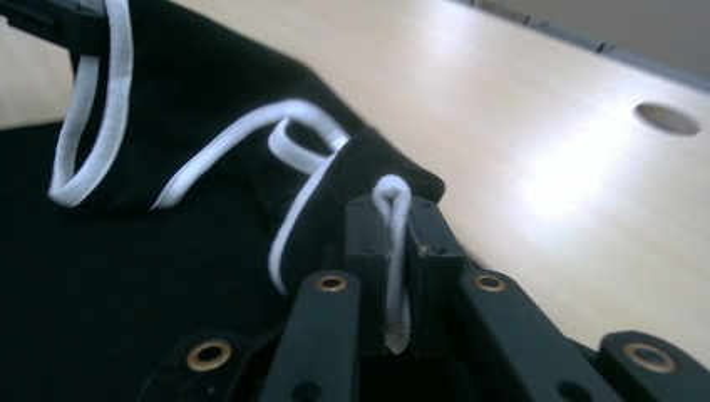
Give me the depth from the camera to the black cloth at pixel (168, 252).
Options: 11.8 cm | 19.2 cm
19.2 cm
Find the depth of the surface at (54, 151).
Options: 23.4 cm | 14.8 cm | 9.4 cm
23.4 cm
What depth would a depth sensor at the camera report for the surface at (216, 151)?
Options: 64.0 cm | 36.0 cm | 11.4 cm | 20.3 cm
20.3 cm
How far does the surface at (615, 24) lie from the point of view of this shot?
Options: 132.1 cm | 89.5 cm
132.1 cm
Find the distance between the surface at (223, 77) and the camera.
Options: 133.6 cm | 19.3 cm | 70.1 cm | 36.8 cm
19.3 cm
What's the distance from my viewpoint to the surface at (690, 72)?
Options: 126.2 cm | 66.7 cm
126.2 cm
